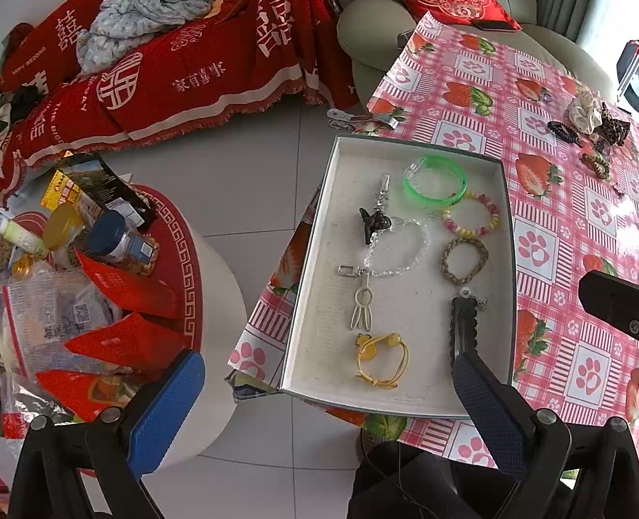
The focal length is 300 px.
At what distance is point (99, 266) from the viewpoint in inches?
16.00

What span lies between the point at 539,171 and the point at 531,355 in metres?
0.259

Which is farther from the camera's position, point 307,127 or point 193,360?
point 307,127

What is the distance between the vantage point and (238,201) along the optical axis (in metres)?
1.022

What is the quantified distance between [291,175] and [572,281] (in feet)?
3.038

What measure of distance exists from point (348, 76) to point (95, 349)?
1033 millimetres

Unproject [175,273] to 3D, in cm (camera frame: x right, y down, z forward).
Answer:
(-29.7, 2.8, 56.5)

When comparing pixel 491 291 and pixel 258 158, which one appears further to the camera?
pixel 258 158

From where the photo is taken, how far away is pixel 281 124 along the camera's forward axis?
3.692ft

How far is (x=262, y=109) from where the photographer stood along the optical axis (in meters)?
1.037

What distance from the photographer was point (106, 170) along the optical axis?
1.410 feet

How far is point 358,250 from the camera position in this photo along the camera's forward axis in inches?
12.26

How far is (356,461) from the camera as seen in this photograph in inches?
26.87

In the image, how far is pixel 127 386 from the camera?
40.3 centimetres

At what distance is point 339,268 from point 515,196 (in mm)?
250

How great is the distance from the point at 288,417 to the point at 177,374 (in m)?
0.786

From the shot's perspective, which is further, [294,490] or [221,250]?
[221,250]

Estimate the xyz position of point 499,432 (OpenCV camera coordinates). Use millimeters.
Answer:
(52, 50, 64)

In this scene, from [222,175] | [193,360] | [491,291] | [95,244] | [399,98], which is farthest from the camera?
[222,175]

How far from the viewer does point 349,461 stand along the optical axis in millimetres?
685

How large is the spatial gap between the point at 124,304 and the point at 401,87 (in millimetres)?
552

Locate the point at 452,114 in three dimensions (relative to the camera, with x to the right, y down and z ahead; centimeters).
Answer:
(20.0, -22.1, 38.0)

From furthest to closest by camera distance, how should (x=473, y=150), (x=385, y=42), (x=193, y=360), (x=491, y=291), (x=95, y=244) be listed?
1. (x=385, y=42)
2. (x=95, y=244)
3. (x=473, y=150)
4. (x=491, y=291)
5. (x=193, y=360)
